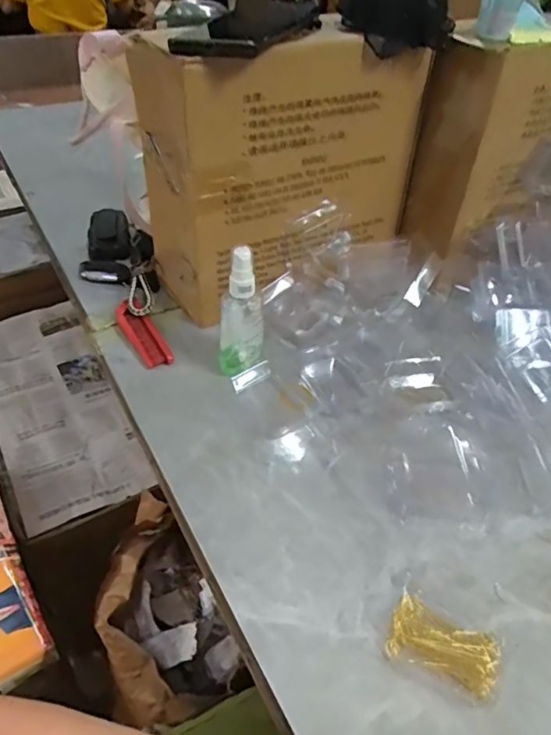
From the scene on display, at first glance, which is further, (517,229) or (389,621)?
(517,229)

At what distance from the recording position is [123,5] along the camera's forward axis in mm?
2293

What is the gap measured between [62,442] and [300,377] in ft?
1.862

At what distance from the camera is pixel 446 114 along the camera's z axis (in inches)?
22.96

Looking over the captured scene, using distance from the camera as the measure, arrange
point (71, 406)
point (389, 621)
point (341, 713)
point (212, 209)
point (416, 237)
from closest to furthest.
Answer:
1. point (341, 713)
2. point (389, 621)
3. point (212, 209)
4. point (416, 237)
5. point (71, 406)

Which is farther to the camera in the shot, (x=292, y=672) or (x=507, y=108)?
(x=507, y=108)

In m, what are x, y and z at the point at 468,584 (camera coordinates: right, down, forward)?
(0.143, 0.161, 0.391)

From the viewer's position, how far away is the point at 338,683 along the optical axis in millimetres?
339

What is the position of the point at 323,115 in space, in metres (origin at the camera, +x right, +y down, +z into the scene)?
(0.047, -0.247, 0.518)

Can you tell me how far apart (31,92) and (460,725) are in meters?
1.508

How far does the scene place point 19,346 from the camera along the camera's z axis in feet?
3.621

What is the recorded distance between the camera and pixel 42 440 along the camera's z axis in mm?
923

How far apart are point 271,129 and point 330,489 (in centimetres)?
33.7

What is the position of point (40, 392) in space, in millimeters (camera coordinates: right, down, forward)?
(-446, 48, 1006)

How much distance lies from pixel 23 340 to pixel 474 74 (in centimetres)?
96.5

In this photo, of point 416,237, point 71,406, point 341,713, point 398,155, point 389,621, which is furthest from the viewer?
point 71,406

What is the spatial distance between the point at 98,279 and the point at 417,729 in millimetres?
568

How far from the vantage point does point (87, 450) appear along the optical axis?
908mm

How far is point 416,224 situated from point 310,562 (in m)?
0.450

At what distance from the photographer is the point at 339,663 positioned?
34.8cm

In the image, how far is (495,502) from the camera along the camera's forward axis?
17.44 inches

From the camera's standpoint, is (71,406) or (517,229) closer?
(517,229)

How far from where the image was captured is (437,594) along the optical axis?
382mm
